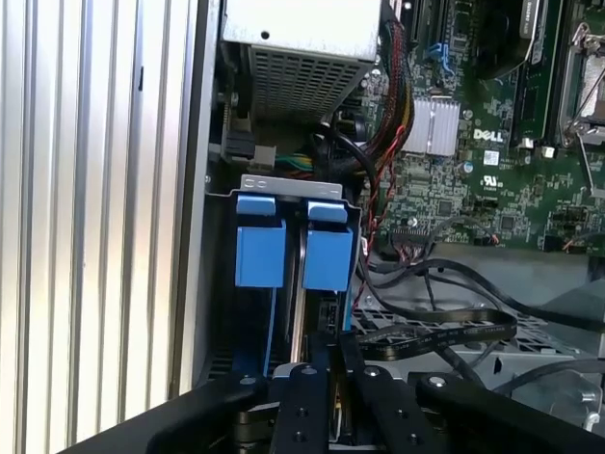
need distance the surface at (x=567, y=387) to the green motherboard at (x=494, y=159)

18.4 centimetres

distance from camera to the disk at (x=327, y=261)?

16.8 centimetres

dist the surface at (x=272, y=100) to the disk at (x=327, y=261)?

11.3 centimetres

